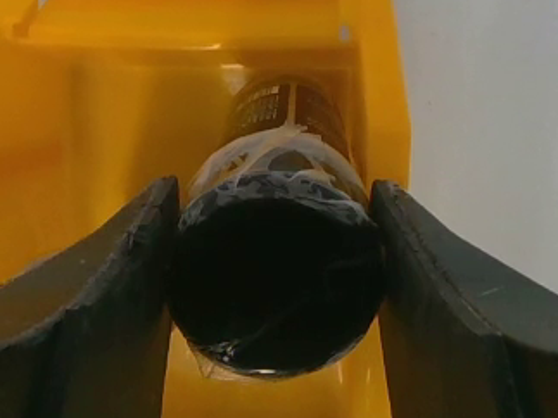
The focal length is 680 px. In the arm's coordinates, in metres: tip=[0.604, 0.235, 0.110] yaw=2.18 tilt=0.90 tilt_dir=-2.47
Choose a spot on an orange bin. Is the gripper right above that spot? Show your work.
Orange bin: pixel (75, 92)
Going straight down, the gripper lands at: (275, 189)
Error right in the picture ≈ -0.079 m
Error up in the picture ≈ 0.026 m
Picture right, in the arm's axes = (cos(yaw), sin(yaw)) = (cos(2.18), sin(2.18)) = (-0.572, 0.820)
Picture up, in the arm's axes = (-sin(yaw), cos(yaw)) = (-0.820, -0.572)
Move = error right × picture right + error up × picture up = -0.079 × (-0.572, 0.820) + 0.026 × (-0.820, -0.572) = (0.024, -0.080) m
New position = tip + move = (0.604, 0.235) + (0.024, -0.080) = (0.628, 0.155) m
Length of the move = √(0.024² + (-0.080)²) = 0.084 m
Lined up (within 0.02 m)? 0.084 ≥ 0.02, so no
